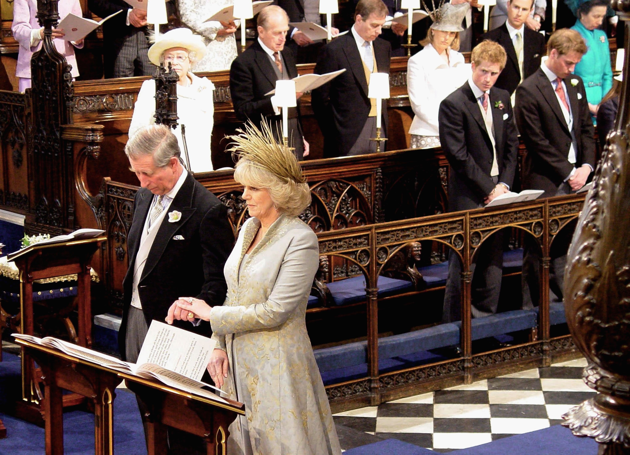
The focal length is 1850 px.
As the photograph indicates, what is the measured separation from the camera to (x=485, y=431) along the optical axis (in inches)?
377

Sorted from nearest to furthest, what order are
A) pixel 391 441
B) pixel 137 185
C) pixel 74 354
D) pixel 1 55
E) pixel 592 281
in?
pixel 592 281
pixel 74 354
pixel 391 441
pixel 137 185
pixel 1 55

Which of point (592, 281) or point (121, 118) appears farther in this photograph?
point (121, 118)

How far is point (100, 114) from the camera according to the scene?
40.8ft

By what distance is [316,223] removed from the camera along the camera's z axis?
1206 centimetres

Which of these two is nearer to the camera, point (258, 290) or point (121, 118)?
point (258, 290)

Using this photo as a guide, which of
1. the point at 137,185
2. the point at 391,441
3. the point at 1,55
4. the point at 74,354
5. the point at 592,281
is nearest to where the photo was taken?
the point at 592,281

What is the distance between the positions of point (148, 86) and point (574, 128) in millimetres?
3302

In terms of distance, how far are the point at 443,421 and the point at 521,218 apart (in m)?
2.12

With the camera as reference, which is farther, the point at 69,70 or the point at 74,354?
the point at 69,70

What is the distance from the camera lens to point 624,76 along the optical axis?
70.2 inches

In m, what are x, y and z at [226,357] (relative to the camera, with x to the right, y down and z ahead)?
(-0.29, 0.43, 6.12)

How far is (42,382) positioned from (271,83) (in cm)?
381

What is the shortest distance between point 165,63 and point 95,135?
0.82 metres

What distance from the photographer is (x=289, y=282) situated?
19.0ft

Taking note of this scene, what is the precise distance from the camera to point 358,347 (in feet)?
34.2

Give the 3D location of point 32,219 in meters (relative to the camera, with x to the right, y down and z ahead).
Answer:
(-1.91, -0.05, 12.48)

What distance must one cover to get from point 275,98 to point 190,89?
680mm

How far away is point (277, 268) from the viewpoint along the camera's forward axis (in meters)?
5.88

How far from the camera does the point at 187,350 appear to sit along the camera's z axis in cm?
598

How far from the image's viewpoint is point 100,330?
11.0 metres

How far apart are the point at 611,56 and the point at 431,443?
1021 cm

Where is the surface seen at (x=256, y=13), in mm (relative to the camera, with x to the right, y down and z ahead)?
(-490, -1796, 15500)
